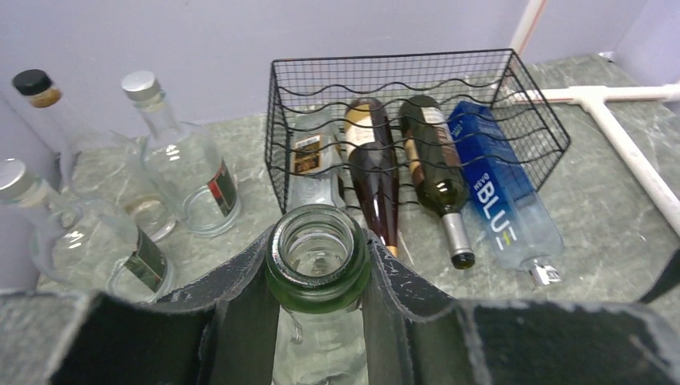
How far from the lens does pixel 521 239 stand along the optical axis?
0.41 meters

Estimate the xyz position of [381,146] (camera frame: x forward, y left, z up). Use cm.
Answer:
(50.5, -6.1, 7.0)

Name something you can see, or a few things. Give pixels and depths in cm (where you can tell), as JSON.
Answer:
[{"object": "black wire-mesh wine rack", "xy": [417, 72]}, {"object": "racked bottles", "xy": [433, 160], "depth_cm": 48.5}, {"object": "clear glass wine bottle", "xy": [317, 353]}]

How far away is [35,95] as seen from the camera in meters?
0.32

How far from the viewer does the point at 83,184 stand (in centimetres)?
43.2

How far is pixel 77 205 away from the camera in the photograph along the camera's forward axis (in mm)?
335

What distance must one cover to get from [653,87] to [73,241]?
95.9 centimetres

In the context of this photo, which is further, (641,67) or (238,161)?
(641,67)

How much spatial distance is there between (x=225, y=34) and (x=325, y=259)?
1.732 feet

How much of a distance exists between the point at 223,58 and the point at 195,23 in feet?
0.23

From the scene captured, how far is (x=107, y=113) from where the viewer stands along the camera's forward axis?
1.958 feet

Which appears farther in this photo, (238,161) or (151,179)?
(238,161)

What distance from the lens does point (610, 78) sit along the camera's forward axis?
28.34 inches

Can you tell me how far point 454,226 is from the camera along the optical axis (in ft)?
1.46

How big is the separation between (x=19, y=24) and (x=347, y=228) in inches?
23.78

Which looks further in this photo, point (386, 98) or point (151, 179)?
point (386, 98)

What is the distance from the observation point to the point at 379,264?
100mm

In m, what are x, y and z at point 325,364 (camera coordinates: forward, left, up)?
(0.353, 0.013, -0.174)
